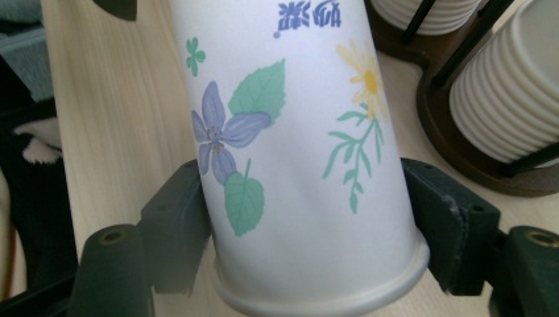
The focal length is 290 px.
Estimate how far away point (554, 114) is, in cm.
12.0
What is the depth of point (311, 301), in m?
0.056
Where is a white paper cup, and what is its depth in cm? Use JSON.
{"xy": [323, 252], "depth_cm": 5.5}
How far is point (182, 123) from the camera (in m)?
0.180
